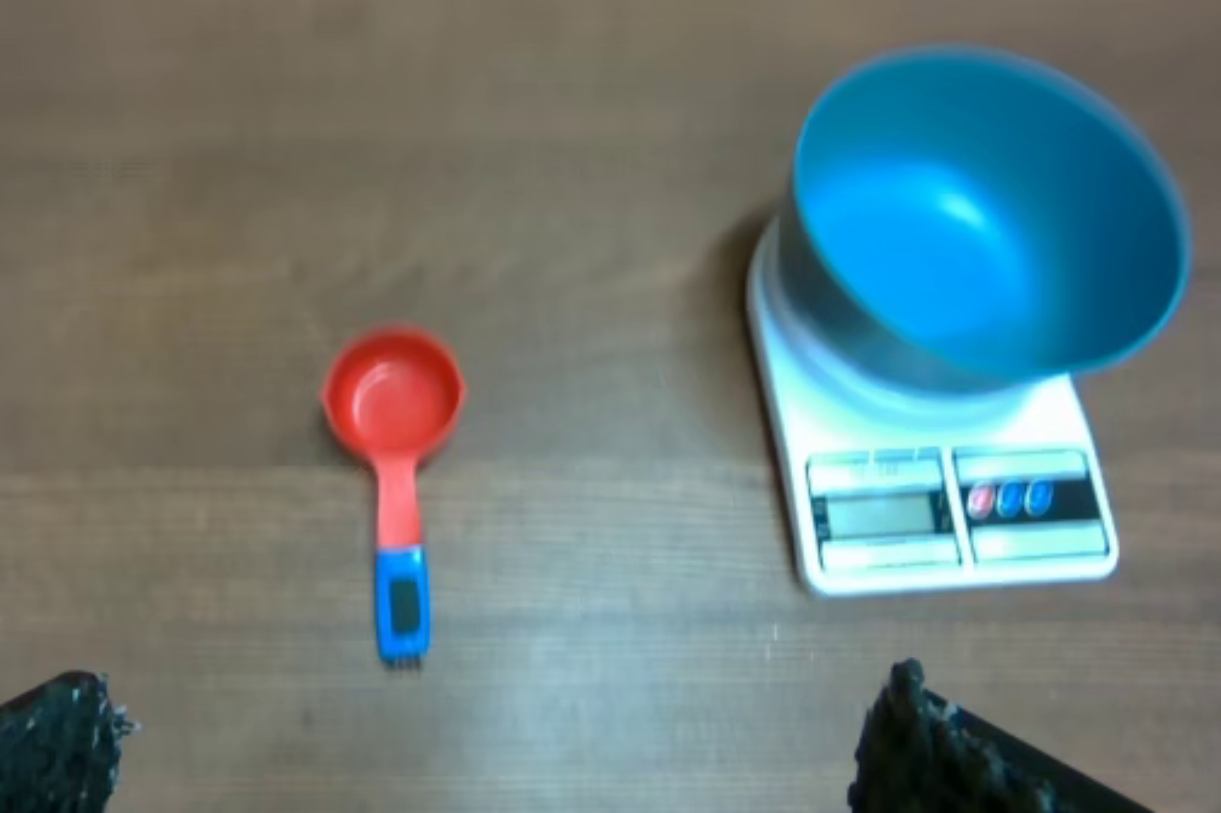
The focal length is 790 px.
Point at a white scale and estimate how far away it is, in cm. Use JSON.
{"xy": [943, 484], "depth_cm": 37.1}
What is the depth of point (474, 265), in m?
0.431
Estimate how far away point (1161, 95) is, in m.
0.501
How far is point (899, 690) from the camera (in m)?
0.089
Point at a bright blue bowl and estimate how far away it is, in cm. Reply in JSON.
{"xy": [986, 243], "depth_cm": 39.9}
